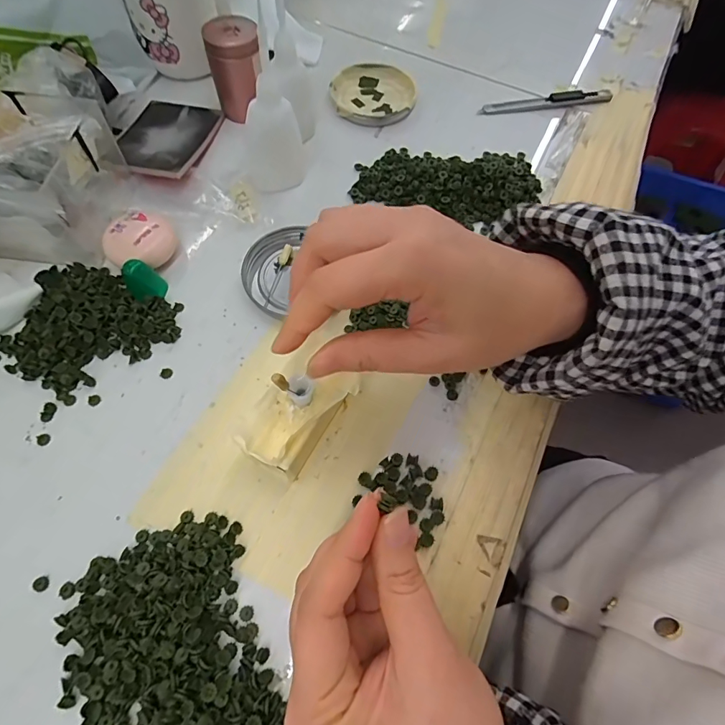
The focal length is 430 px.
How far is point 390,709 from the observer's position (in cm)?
14.8

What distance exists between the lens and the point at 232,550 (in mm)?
231

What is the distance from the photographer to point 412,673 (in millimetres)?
153

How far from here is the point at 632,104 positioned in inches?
16.51

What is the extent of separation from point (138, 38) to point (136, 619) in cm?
45.5

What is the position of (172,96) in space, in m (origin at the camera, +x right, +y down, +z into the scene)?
(-0.181, -0.254, 0.407)

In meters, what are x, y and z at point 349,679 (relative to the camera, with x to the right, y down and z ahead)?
(-0.005, 0.115, 0.154)

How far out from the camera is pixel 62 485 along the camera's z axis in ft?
0.809

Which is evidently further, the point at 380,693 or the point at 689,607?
the point at 689,607

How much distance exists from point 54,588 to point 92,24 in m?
0.448

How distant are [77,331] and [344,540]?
0.229 m

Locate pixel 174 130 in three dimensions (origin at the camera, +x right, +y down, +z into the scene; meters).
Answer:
(-0.161, -0.199, 0.365)

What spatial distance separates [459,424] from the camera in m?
0.272

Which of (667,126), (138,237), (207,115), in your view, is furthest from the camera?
(667,126)

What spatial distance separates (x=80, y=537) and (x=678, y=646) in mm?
301

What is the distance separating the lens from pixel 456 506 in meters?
0.249

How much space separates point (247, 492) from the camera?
247mm

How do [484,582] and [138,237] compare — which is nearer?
[484,582]

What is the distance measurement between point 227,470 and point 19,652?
12.6 cm

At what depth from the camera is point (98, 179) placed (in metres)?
0.334

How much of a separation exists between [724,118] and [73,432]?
4.694ft

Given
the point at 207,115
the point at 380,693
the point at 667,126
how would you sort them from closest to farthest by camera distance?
the point at 380,693 < the point at 207,115 < the point at 667,126

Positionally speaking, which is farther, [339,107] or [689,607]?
[339,107]
